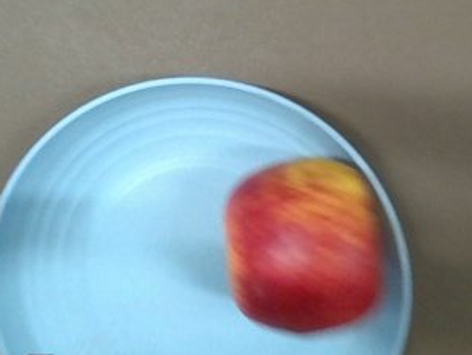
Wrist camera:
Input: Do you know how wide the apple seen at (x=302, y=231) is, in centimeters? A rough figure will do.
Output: 7 cm.
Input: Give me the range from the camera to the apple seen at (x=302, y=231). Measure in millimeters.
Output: 247 mm.
